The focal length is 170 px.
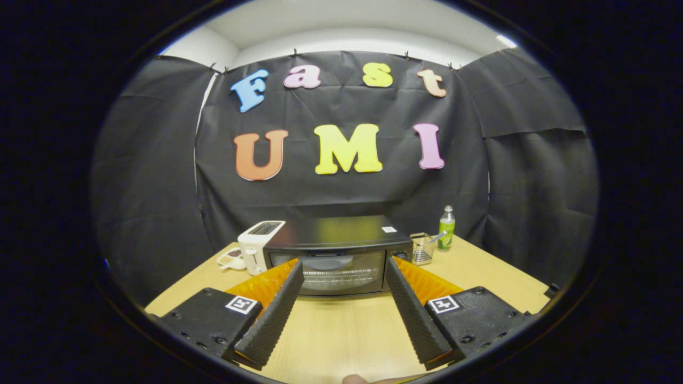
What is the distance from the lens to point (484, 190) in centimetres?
83.3

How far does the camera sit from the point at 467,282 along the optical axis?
34.5 cm

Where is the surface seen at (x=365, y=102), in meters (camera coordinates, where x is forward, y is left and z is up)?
(0.872, -0.112, 0.630)

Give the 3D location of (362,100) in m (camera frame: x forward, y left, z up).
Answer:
(0.870, -0.093, 0.648)

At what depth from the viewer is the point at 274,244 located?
0.342m

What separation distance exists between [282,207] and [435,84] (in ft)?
4.473

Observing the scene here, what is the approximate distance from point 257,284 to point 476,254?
72.6 cm

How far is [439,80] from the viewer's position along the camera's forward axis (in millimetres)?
824

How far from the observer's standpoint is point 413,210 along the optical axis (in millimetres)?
887

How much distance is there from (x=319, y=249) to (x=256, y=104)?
102.1cm

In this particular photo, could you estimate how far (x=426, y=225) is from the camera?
885mm

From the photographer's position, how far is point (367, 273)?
348mm

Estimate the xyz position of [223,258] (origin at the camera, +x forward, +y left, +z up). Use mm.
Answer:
(484, 468, -281)

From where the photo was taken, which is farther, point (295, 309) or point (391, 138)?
point (391, 138)

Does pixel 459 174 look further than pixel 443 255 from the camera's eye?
Yes

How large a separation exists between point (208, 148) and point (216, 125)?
177 mm

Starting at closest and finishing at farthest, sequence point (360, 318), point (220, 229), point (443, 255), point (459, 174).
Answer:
1. point (360, 318)
2. point (443, 255)
3. point (220, 229)
4. point (459, 174)

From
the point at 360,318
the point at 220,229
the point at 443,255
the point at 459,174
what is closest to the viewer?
the point at 360,318

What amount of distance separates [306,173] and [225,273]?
0.650 meters

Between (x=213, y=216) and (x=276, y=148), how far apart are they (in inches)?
22.66

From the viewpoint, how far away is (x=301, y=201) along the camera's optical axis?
2.752ft

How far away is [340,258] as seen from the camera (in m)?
0.331

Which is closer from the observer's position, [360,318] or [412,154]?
[360,318]
